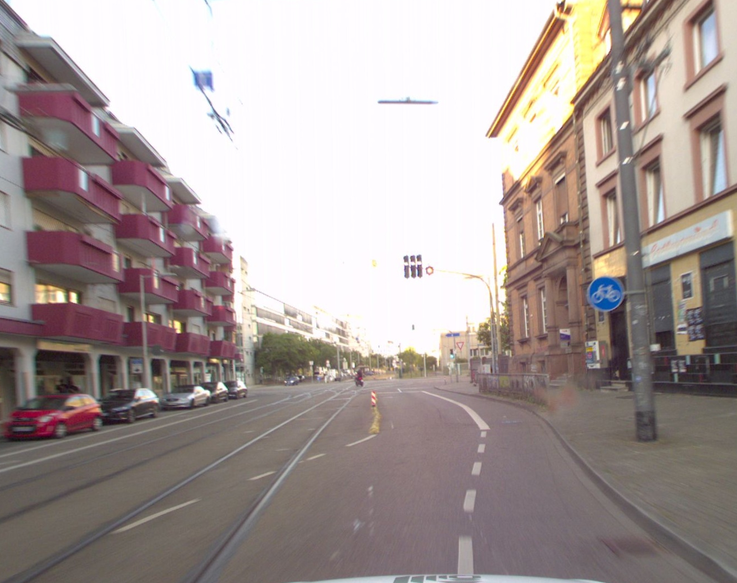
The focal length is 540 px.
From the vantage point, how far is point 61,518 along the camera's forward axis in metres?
6.45

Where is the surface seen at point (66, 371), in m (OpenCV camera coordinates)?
(-16.64, 4.64, 32.00)

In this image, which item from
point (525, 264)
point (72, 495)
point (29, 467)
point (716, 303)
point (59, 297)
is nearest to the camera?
point (72, 495)

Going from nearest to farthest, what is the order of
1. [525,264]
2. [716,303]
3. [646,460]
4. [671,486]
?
1. [671,486]
2. [646,460]
3. [716,303]
4. [525,264]

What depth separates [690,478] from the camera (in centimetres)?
577

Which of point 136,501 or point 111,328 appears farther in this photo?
point 111,328

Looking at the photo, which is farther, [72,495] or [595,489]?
[72,495]

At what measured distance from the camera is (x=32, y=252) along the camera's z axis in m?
22.3

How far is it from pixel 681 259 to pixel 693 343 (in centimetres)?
240

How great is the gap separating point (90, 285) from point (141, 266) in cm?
743

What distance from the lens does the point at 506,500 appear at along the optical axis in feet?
19.6

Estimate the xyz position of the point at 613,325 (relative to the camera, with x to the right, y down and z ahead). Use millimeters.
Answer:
(9057, 1214, 18856)

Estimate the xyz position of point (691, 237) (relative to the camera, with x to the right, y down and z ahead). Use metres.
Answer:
(8.79, -1.45, 13.97)

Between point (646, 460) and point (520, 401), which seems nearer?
point (646, 460)

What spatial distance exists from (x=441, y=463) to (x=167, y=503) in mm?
4049

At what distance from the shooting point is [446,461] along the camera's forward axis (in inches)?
343

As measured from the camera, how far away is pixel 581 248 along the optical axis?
21010 mm

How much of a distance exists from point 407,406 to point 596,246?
33.2 feet

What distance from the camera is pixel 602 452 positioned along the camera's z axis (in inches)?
311

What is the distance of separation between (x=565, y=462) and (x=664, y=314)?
973 centimetres

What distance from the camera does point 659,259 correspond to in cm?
1534

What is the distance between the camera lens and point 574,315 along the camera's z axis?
2153 cm

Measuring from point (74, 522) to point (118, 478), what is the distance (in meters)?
3.23
